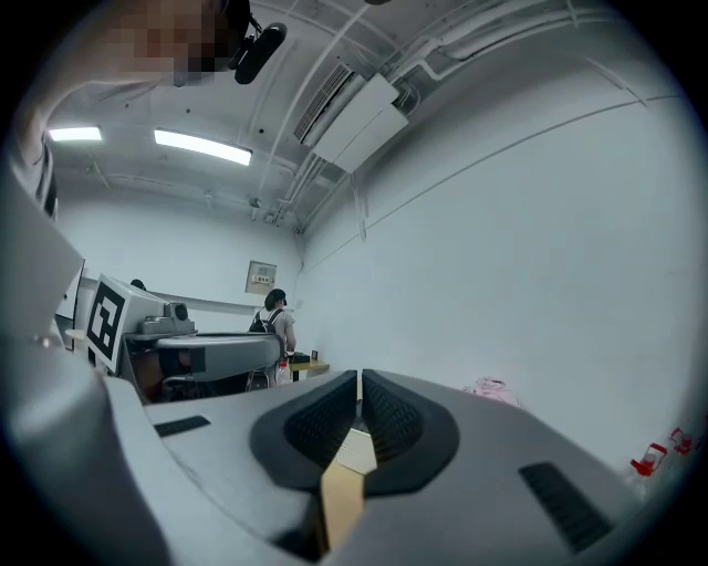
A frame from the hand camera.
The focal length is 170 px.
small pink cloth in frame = Y
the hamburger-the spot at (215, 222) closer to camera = not in this picture
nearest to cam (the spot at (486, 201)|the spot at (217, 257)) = the spot at (486, 201)
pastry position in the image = pastry not found
